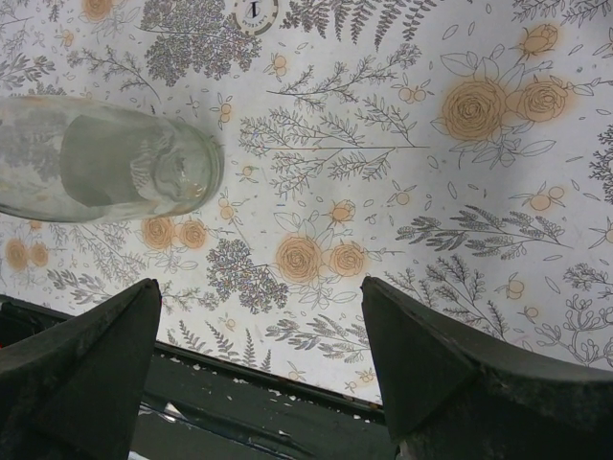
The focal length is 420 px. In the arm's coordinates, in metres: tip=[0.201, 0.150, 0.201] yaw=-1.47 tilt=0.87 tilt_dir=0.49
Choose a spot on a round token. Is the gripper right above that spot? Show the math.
Round token: pixel (254, 23)
Where the gripper would land: (365, 236)
Offset right in the picture ≈ -0.094 m
Offset up in the picture ≈ 0.176 m
Picture right, in the arm's axes = (cos(yaw), sin(yaw)) = (cos(-1.47), sin(-1.47)) = (0.101, -0.995)
Picture up, in the arm's axes = (-sin(yaw), cos(yaw)) = (0.995, 0.101)
Move = offset right · picture right + offset up · picture up = -0.094 · (0.101, -0.995) + 0.176 · (0.995, 0.101) = (0.166, 0.111) m
Target = tip + move = (0.201, 0.150) + (0.166, 0.111) = (0.367, 0.261) m
Distance to move = √(0.166² + 0.111²) = 0.200 m
Lined up (within 0.02 m)? 0.200 ≥ 0.02, so no
